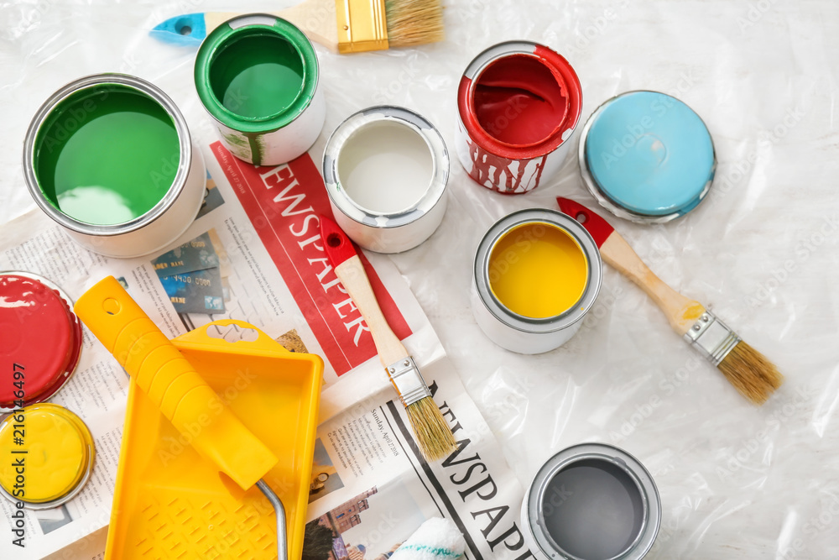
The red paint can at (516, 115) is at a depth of 594 millimetres.
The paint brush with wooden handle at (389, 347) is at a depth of 583 millimetres.
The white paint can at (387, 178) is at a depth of 595 millimetres.
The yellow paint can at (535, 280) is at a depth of 576 millimetres.
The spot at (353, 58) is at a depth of 629 millimetres.
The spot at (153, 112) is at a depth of 589 millimetres.
